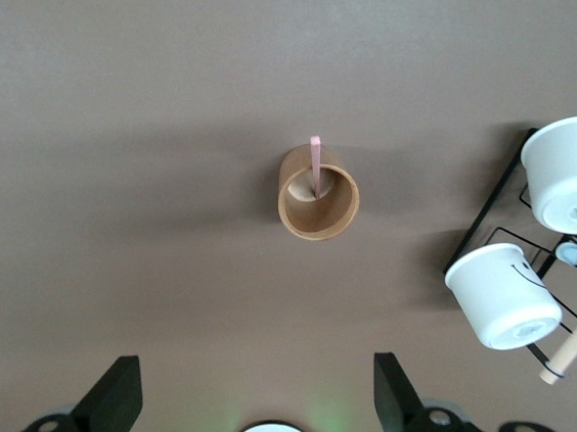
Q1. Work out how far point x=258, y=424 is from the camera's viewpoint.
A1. 67.2 centimetres.

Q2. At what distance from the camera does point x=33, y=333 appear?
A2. 60.7 centimetres.

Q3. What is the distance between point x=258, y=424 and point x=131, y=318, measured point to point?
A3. 28.4 centimetres.

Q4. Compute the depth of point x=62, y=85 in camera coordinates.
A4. 47.8 centimetres.

